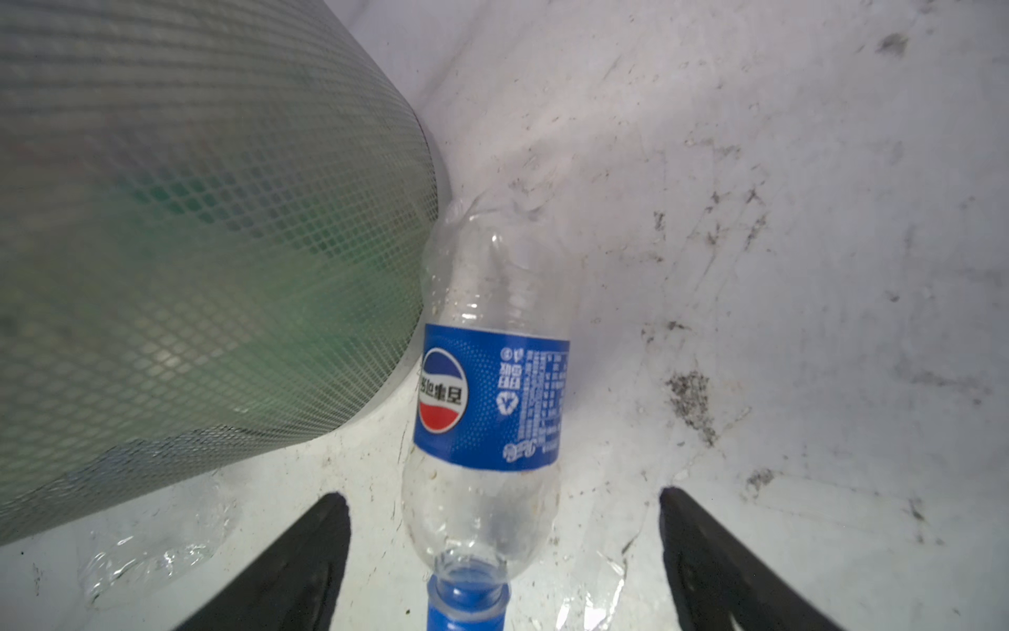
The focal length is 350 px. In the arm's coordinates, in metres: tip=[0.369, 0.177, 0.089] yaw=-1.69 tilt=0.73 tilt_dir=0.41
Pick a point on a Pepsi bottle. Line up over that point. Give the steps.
Pepsi bottle: pixel (490, 393)
Spot straight below the gripper: (524, 480)
Offset right in the image ≈ -0.007 m
Offset up in the image ≈ 0.026 m
Image right, in the arm's axes = (cos(yaw), sin(yaw)) = (cos(-1.69), sin(-1.69)) = (-0.119, -0.993)
Image up, in the arm's axes = (-sin(yaw), cos(yaw)) = (0.993, -0.119)
Move = offset right * image right + offset up * image up = -0.007 * (-0.119, -0.993) + 0.026 * (0.993, -0.119) = (0.027, 0.004) m
New position = tip + move = (0.369, 0.177) + (0.027, 0.004) = (0.396, 0.181) m
Length of the move = sqrt(0.027^2 + 0.004^2) = 0.027 m
Lined up before moving (within 0.02 m)? 0.027 >= 0.02, so no
